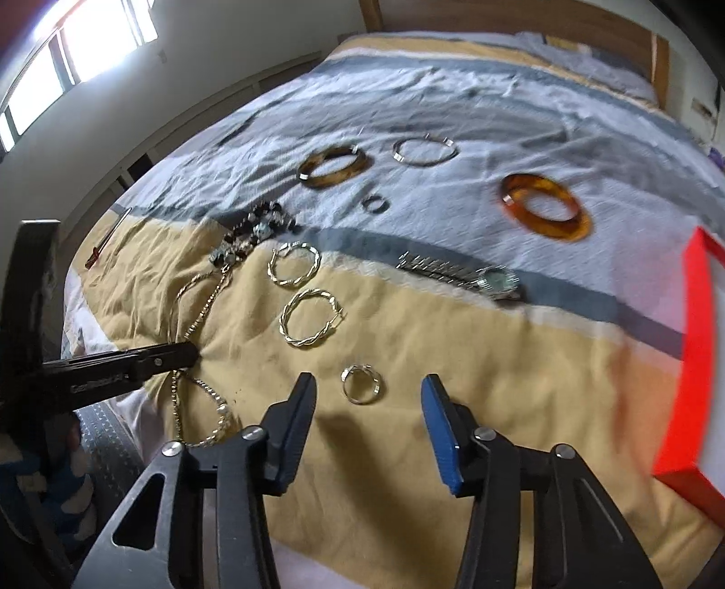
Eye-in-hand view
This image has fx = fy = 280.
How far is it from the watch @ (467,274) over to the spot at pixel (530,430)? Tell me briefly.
About 0.10 meters apart.
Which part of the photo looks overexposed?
The window at the top left
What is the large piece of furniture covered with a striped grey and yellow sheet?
A bed
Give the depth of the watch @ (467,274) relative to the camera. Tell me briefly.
Estimated at 0.16 meters.
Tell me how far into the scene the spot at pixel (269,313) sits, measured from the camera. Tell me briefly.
0.17 meters, roughly.
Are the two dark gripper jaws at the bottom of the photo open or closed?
The gripper jaws are open, with a gap between them.
